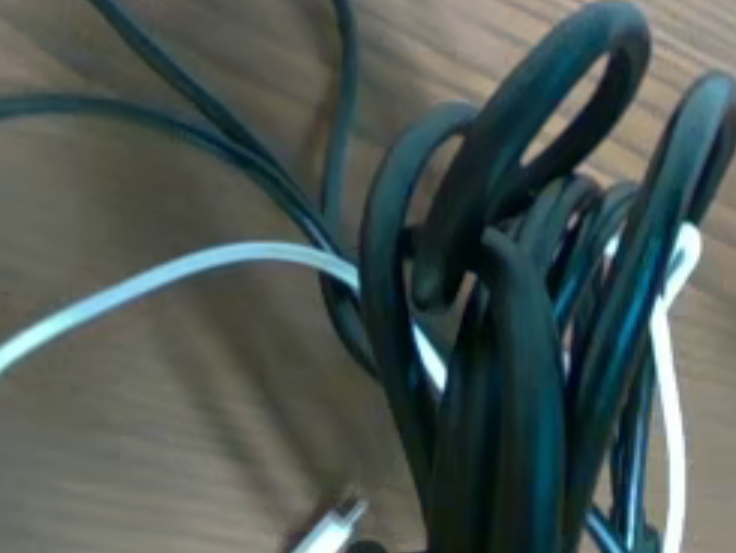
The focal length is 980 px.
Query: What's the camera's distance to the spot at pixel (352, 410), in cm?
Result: 25.2 centimeters.
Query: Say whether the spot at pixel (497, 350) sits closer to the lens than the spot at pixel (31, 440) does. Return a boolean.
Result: True
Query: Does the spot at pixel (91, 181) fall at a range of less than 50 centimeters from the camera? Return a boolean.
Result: True
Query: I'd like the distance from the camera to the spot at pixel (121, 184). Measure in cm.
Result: 24.0 centimeters.
